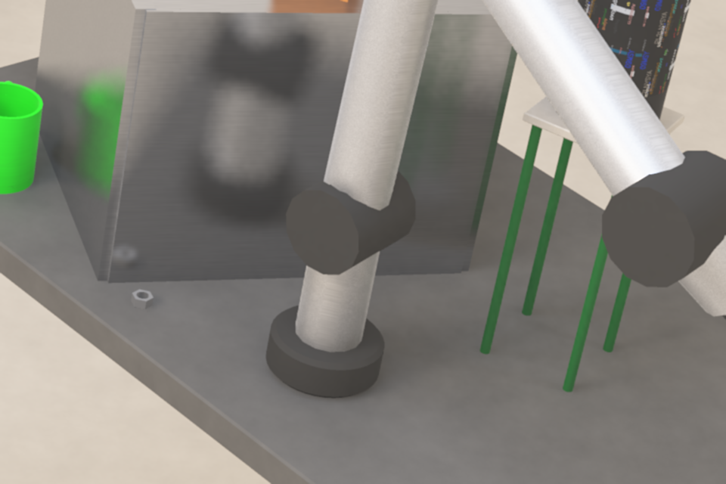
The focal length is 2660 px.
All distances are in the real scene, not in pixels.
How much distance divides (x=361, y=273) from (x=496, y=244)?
321 mm

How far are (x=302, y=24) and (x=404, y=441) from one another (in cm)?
35.4

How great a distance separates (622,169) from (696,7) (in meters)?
3.091

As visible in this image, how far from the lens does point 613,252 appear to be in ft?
5.974

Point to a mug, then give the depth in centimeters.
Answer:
(18, 136), 235.2 centimeters

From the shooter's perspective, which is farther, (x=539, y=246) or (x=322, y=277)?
(x=539, y=246)

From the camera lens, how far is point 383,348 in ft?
7.263

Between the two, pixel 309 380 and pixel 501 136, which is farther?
pixel 501 136

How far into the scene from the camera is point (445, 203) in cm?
234.7

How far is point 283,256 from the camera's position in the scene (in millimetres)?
2325

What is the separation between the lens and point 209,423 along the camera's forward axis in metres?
2.165

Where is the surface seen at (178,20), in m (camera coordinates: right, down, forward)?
(-0.150, -0.180, 2.162)

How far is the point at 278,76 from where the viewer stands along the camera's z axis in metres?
2.221

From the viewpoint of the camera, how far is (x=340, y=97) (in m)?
2.251

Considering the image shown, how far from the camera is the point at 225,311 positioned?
227.8cm

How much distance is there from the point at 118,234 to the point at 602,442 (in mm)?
444

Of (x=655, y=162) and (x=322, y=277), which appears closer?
(x=655, y=162)

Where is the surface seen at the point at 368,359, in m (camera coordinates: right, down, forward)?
(0.005, 0.097, 2.191)
